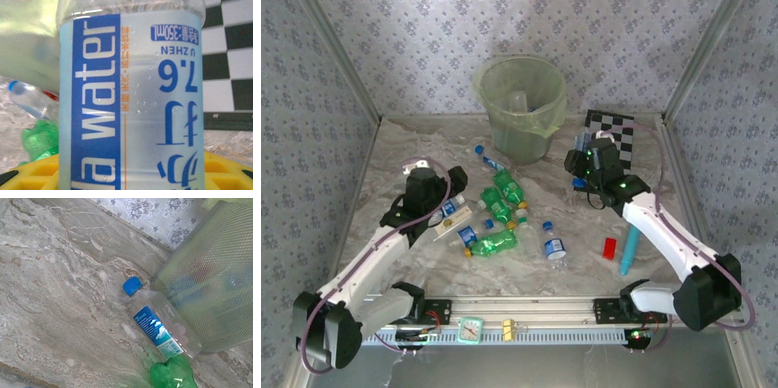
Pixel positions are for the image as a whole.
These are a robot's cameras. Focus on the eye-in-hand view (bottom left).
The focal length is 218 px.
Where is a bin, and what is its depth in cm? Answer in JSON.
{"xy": [239, 266], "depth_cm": 26.9}
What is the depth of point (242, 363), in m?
0.473
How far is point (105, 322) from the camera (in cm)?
34.5
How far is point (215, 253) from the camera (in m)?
0.293
